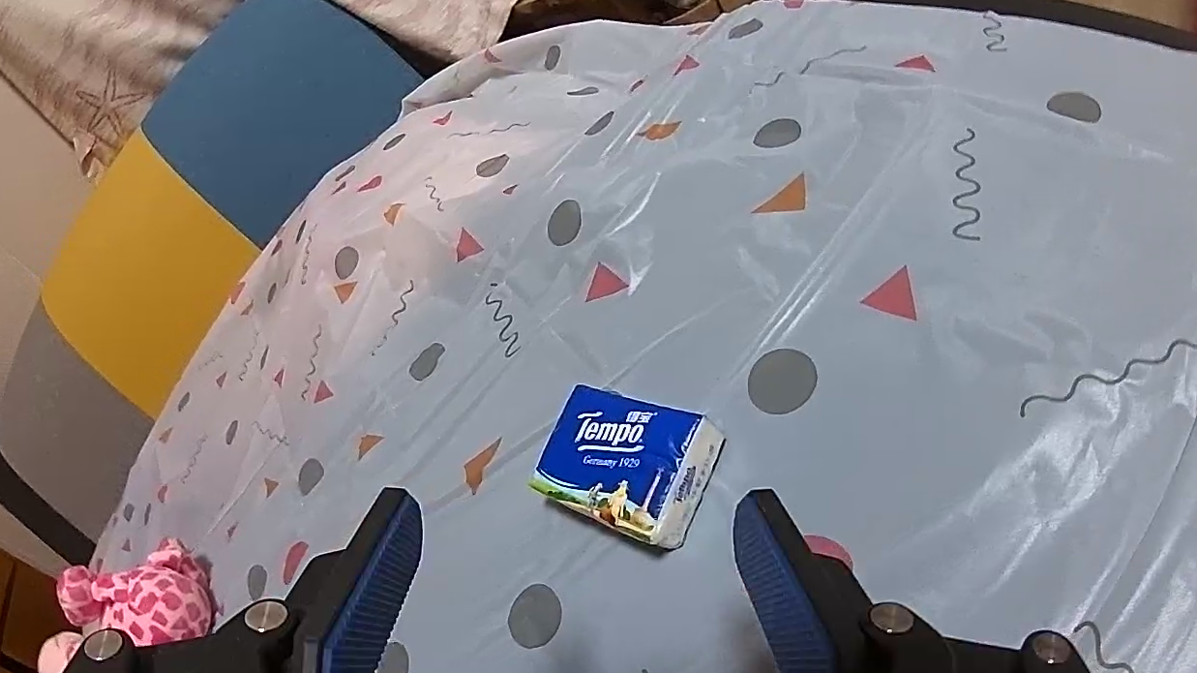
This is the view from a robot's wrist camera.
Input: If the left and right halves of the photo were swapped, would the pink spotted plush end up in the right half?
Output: yes
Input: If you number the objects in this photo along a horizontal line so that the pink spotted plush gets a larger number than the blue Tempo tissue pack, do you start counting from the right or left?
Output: right
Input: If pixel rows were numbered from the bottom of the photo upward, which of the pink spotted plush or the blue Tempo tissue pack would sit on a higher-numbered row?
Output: the blue Tempo tissue pack
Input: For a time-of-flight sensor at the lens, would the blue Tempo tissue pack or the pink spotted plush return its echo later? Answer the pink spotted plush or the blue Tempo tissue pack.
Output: the pink spotted plush
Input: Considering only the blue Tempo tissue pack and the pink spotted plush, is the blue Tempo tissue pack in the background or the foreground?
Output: the foreground
